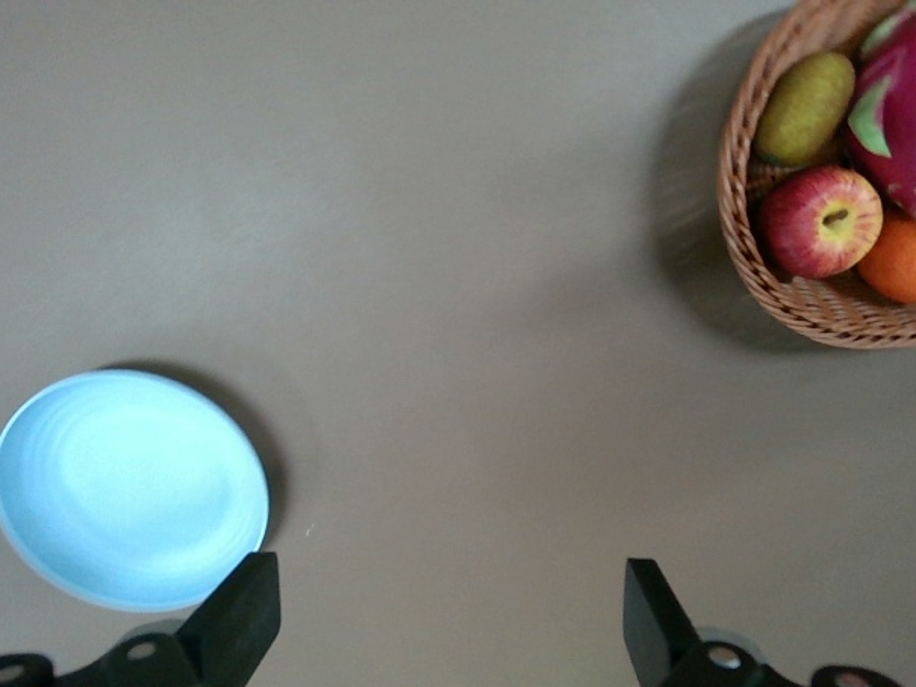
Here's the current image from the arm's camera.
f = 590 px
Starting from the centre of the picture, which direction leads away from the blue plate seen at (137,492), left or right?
Right.
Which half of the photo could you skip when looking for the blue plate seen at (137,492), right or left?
Right.
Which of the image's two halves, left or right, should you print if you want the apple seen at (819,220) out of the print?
Left.
